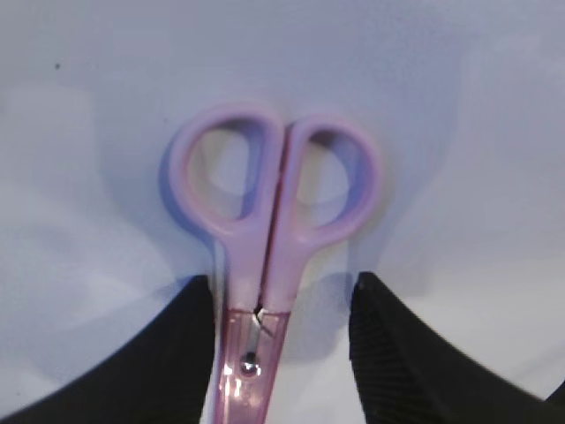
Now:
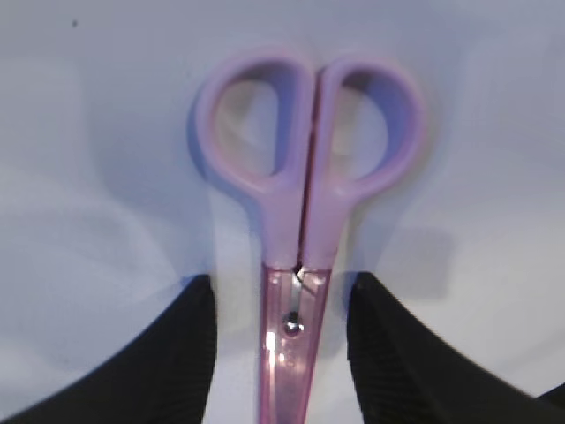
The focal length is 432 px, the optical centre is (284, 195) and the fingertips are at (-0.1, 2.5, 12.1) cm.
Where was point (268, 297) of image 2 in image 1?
[228, 336]
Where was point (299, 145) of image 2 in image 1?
[266, 194]
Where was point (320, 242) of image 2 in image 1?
[280, 285]
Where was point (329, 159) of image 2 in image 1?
[293, 208]
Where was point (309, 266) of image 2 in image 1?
[268, 308]
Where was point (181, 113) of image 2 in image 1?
[155, 159]
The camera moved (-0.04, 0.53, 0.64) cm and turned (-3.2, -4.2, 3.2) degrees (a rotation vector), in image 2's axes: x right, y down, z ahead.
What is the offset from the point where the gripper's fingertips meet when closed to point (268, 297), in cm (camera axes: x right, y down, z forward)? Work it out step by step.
Match in image 1: (228, 336)
Lens distortion: small
Corrected for the turn = (228, 336) rotated by (3.2, 4.2, -3.2) degrees = (268, 311)
Parallax in y = 311 − 297 = 14 px
Pixels from centre = 311 − 195 = 116 px
Depth = (focal length × move down − pixels from centre × move ahead) / parallax = (432 × 0.53 − 116 × 0.64) / 14 = (228.96 − 74.24) / 14 = 154.72 / 14 = 11.1 cm
Right of the camera = (x − centre x) × depth / focal length = (268 − 284) × 11.1 / 432 = -0.4 cm
Down from the camera = (y − centre y) × depth / focal length = (297 − 195) × 11.1 / 432 = 2.6 cm
Offset = (right, down, depth) − fingertips = (-0.4, 2.6, 11.1) − (-0.1, 2.5, 12.1) = (-0.3, 0.1, -1.0) cm
Would closing now pinch that exact spot? yes
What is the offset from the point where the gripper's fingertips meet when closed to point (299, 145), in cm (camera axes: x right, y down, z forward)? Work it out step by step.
Match in image 1: (266, 194)
Lens distortion: small
Corrected for the turn = (266, 194) rotated by (3.2, 4.2, -3.2) degrees = (297, 170)
Parallax in y = 170 − 145 = 25 px
Pixels from centre = 170 − 195 = -25 px
Depth = (focal length × move down − pixels from centre × move ahead) / parallax = (432 × 0.53 − (-25) × 0.64) / 25 = (228.96 − (-16)) / 25 = 244.96 / 25 = 9.8 cm
Right of the camera = (x − centre x) × depth / focal length = (299 − 284) × 9.8 / 432 = 0.3 cm
Down from the camera = (y − centre y) × depth / focal length = (145 − 195) × 9.8 / 432 = -1.1 cm
Offset = (right, down, depth) − fingertips = (0.3, -1.1, 9.8) − (-0.1, 2.5, 12.1) = (0.4, -3.6, -2.3) cm
Would closing now pinch that exact spot? no
